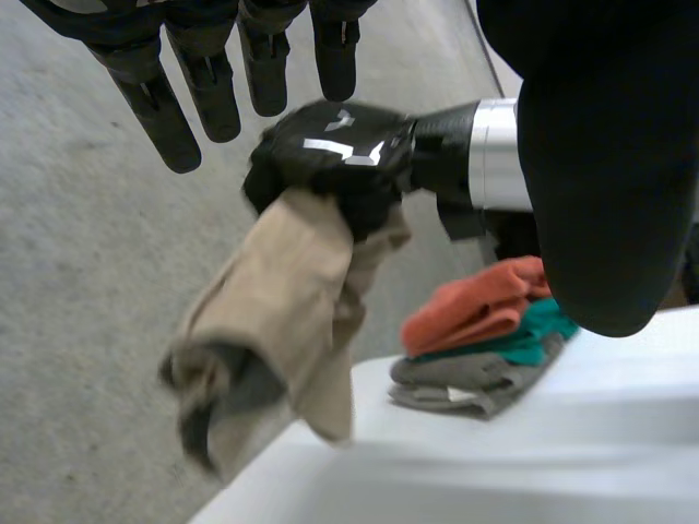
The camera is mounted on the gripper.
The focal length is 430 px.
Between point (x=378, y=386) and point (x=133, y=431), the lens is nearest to point (x=133, y=431).
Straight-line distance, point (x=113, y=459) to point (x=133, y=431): 40 mm.
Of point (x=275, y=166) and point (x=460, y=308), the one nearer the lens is point (x=275, y=166).
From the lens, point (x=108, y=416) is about 574 mm away.
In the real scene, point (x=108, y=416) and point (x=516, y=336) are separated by 556 mm, point to point.
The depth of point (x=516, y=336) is 564 mm.
